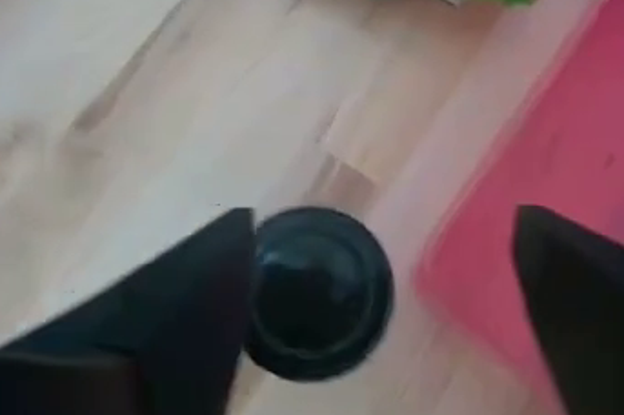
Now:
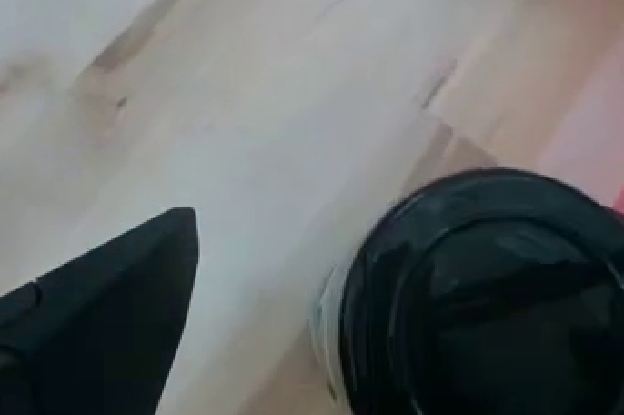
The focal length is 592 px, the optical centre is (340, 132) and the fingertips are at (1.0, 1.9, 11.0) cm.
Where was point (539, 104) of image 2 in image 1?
[399, 135]
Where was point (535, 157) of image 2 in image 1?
[397, 173]
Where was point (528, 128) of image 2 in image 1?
[390, 153]
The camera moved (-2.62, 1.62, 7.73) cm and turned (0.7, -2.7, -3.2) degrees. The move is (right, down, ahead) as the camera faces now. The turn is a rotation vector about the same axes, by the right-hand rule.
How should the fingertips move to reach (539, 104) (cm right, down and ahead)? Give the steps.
Same point in image 1: (399, 135)
Lens distortion: small
Corrected for the turn = (399, 135) rotated by (-0.7, 2.7, 3.2) degrees = (427, 146)
Disparity in x = 427 - 539 = -112 px
Pixels from centre = 427 - 340 = 87 px
Depth = (focal length · move right - pixels from centre · move ahead) / disparity = (592 · (-2.62) - 87 · 7.73) / (-112) = (-1551.04 - 672.51) / (-112) = -2223.55 / (-112) = 19.9 cm
Right of the camera = (x - centre x) · depth / focal length = (539 - 340) · 19.9 / 592 = 6.7 cm
Down from the camera = (y - centre y) · depth / focal length = (104 - 132) · 19.9 / 592 = -0.9 cm
Offset = (right, down, depth) - fingertips = (6.7, -0.9, 19.9) - (1.0, 1.9, 11.0) = (5.7, -2.8, 8.9) cm
Between the fingers? no
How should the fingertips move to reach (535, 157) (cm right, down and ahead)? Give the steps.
Same point in image 1: (397, 173)
Lens distortion: small
Corrected for the turn = (397, 173) rotated by (-0.7, 2.7, 3.2) degrees = (423, 184)
Disparity in x = 423 - 535 = -112 px
Pixels from centre = 423 - 340 = 83 px
Depth = (focal length · move right - pixels from centre · move ahead) / disparity = (592 · (-2.62) - 83 · 7.73) / (-112) = (-1551.04 - 641.59) / (-112) = -2192.63 / (-112) = 19.6 cm
Right of the camera = (x - centre x) · depth / focal length = (535 - 340) · 19.6 / 592 = 6.5 cm
Down from the camera = (y - centre y) · depth / focal length = (157 - 132) · 19.6 / 592 = 0.8 cm
Offset = (right, down, depth) - fingertips = (6.5, 0.8, 19.6) - (1.0, 1.9, 11.0) = (5.5, -1.1, 8.6) cm
Between the fingers? no
